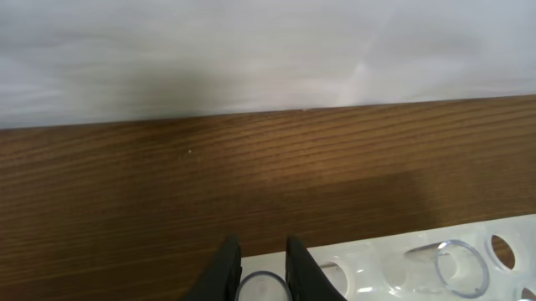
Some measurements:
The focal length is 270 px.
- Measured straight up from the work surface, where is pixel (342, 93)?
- 0.9 in
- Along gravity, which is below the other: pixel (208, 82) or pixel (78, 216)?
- pixel (78, 216)
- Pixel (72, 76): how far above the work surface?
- 2.1 in
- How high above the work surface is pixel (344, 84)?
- 1.4 in
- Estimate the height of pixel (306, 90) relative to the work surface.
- 1.2 in
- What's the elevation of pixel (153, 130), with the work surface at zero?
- 0.0 in
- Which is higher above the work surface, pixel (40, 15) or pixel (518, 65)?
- pixel (40, 15)
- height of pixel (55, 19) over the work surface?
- 3.9 in
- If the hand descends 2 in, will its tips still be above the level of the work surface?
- yes
